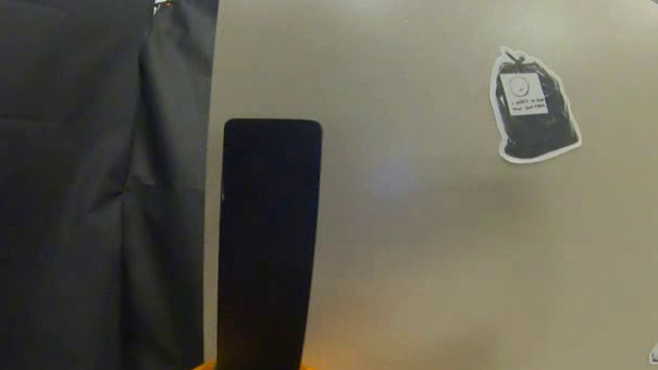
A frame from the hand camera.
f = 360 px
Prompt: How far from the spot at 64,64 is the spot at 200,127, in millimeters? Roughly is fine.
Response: roughly 454 mm

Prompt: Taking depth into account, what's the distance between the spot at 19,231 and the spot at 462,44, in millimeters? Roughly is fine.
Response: roughly 881 mm

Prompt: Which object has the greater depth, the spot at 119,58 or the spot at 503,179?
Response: the spot at 119,58

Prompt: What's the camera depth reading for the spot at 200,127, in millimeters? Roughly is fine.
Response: roughly 930 mm

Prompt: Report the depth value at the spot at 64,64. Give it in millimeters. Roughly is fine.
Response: roughly 684 mm

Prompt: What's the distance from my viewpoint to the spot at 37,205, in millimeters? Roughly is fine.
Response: roughly 604 mm

